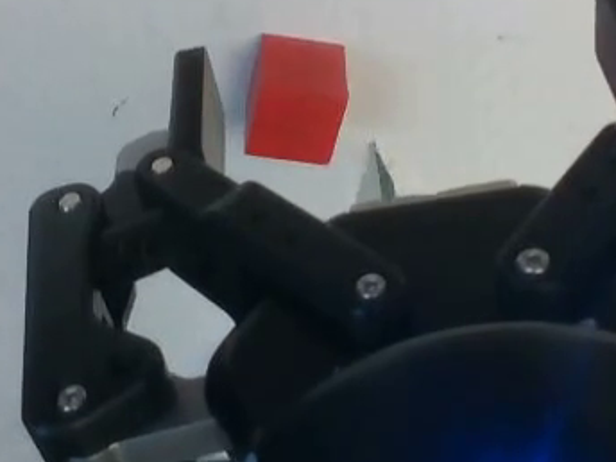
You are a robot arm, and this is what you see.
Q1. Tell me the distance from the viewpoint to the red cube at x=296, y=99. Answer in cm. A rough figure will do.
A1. Close to 57 cm.

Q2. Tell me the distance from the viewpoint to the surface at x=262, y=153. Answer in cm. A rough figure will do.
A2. Close to 61 cm.

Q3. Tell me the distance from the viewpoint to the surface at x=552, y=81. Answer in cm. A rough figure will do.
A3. Close to 63 cm.

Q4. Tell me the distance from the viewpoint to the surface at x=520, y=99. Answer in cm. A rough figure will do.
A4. Close to 64 cm.

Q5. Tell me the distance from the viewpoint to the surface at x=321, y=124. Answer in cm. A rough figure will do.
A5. Close to 59 cm.

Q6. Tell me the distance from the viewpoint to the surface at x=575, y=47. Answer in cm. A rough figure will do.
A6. Close to 62 cm.

